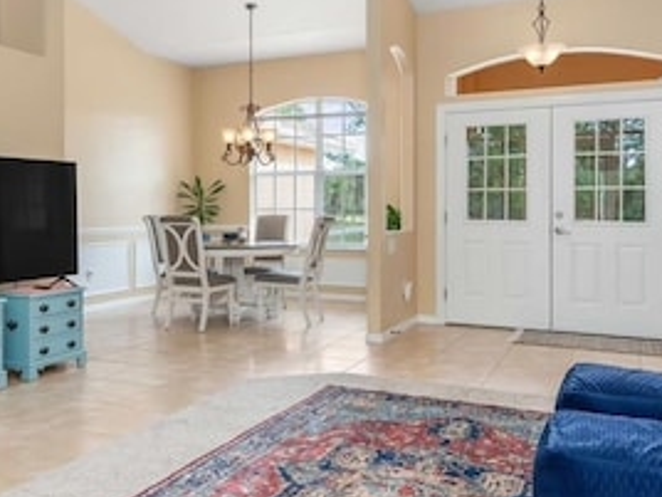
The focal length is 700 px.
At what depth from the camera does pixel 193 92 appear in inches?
366

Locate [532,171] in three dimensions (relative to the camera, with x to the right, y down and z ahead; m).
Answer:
(1.84, -0.74, 6.84)

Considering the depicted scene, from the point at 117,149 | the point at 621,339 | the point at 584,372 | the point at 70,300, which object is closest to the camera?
the point at 584,372

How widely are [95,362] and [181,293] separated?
182 centimetres

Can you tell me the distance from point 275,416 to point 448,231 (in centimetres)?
379

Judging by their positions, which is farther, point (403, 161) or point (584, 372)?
point (403, 161)

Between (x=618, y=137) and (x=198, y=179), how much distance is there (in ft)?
16.8

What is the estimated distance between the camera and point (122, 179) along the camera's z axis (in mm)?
8007

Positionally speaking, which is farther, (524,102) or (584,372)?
(524,102)

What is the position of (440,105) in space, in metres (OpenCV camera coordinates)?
(1.05, -1.45, 7.10)

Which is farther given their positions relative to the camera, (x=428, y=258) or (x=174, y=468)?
(x=428, y=258)

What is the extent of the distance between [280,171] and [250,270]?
2161 millimetres

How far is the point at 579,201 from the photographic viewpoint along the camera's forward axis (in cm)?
672

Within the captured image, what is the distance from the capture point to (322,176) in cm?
895

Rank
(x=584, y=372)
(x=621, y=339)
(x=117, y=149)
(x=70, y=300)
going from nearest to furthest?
(x=584, y=372), (x=70, y=300), (x=621, y=339), (x=117, y=149)

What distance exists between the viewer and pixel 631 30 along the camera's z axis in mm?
6447

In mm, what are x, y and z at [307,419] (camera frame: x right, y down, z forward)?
(-149, 901, 3820)

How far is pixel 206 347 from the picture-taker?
226 inches

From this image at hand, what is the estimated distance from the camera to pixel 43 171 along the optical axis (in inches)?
184

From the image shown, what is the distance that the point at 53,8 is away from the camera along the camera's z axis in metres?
4.96

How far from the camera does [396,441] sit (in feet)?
11.5

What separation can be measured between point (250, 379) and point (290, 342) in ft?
4.50

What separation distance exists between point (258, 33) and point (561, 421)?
6.41 meters
